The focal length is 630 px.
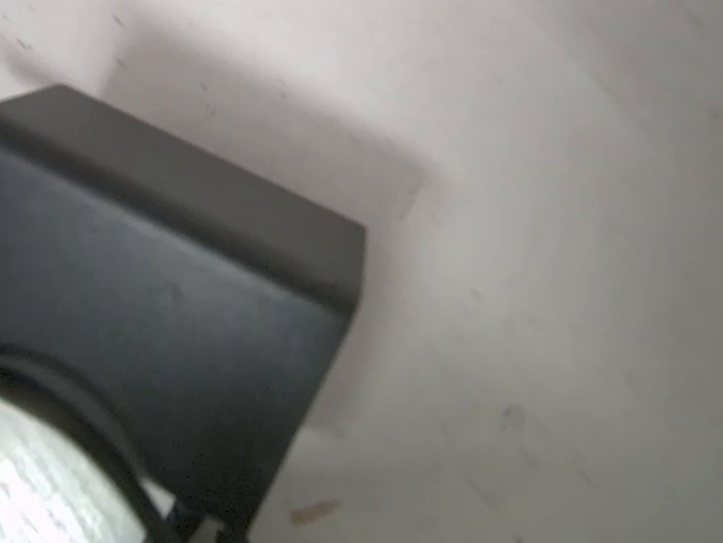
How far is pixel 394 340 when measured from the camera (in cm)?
10.5

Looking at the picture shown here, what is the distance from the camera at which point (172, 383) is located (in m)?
0.074

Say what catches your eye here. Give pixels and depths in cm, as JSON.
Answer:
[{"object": "black power adapter", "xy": [145, 287], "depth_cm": 7.1}]

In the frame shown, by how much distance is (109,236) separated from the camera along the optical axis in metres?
0.069

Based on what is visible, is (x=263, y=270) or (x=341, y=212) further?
(x=341, y=212)

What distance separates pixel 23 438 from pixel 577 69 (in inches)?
4.07

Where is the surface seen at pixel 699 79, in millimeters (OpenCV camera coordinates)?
(49, -28, 109)

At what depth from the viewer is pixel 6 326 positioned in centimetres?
7.2

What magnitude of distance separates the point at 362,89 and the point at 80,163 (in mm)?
49

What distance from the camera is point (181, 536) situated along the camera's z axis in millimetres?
93

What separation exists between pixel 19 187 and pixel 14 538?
62mm

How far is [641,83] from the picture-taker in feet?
0.353

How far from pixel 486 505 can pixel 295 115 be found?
6.3cm

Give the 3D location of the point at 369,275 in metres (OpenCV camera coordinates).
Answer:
(0.000, 0.000, 0.104)

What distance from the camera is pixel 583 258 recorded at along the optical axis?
4.24 inches

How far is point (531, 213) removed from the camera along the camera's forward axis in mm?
106
